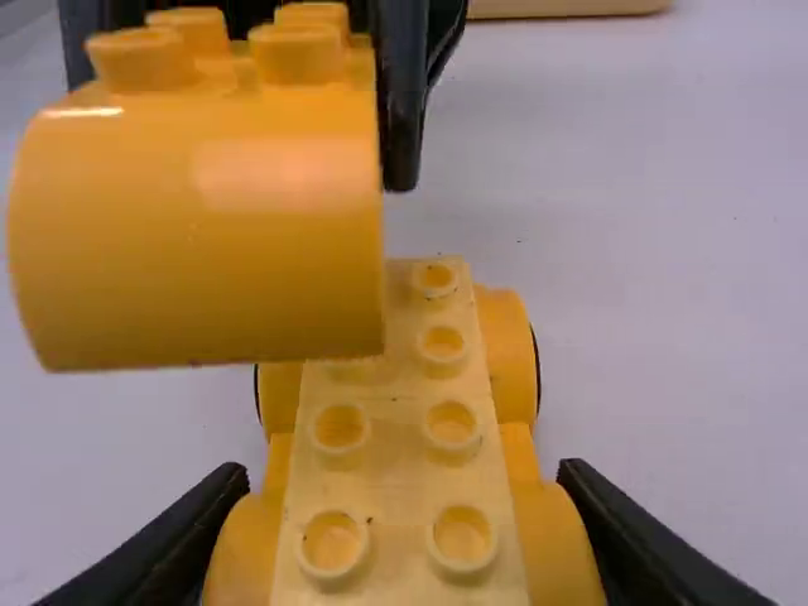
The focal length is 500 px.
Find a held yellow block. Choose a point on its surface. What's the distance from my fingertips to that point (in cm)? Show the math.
Where the fingertips would meet: pixel (409, 490), depth ≈ 9.5 cm
Held yellow block: pixel (208, 227), depth ≈ 4.3 cm
Forward = object depth - fingertip depth = 4.3 - 9.5 = -5.2 cm
Right of the fingertips ≈ -1.8 cm
Down from the fingertips ≈ -4.2 cm
Total distance = √(forward² + right² + down²) = √((-5.2)² + (-1.8)² + (-4.2)²) = 6.9 cm
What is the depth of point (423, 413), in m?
0.079
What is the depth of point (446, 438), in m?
0.077
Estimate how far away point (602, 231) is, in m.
0.175
